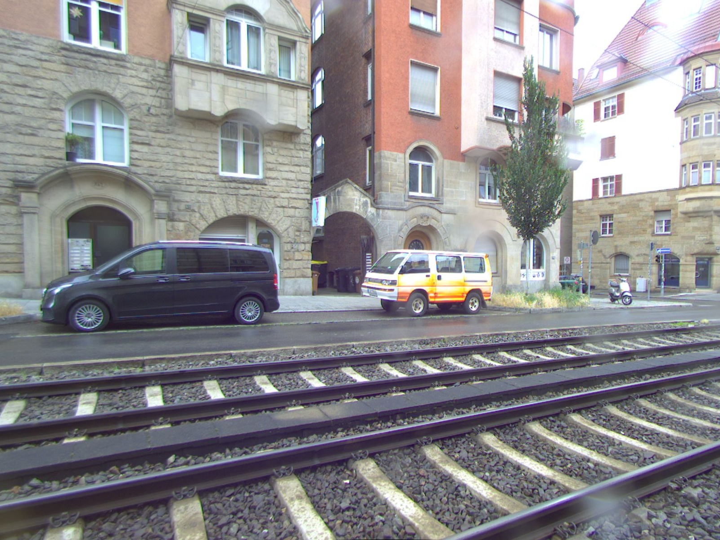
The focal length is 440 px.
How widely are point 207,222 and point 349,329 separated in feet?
25.8

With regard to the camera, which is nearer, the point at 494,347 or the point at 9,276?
the point at 494,347

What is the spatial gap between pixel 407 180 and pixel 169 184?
11.7 m

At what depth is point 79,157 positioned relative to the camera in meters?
13.6

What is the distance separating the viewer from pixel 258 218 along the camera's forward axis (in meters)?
16.1

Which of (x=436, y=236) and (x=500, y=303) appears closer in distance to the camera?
(x=500, y=303)

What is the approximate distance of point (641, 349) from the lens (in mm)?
8118

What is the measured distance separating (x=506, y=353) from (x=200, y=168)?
1132 cm

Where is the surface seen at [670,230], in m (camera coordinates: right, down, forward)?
(23.75, -2.89, 32.28)

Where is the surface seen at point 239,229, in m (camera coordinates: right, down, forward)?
(-4.19, -1.37, 15.84)

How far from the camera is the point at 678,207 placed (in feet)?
104

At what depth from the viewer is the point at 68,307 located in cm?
940

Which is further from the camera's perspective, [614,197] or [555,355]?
[614,197]

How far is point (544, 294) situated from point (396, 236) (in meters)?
6.18

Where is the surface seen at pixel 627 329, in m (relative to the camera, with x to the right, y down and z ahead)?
(6.57, 1.40, 10.43)

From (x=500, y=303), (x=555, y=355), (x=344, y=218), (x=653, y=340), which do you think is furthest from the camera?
(x=344, y=218)

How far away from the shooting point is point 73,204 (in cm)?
1339

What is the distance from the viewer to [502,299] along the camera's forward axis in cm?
1571

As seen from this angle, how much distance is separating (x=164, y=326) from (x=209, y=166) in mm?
6591

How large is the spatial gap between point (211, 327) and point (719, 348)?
1040 centimetres

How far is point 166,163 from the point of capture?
14.4 m

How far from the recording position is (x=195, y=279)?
1026 cm

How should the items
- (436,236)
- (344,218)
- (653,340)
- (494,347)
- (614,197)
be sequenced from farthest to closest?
(614,197), (344,218), (436,236), (653,340), (494,347)
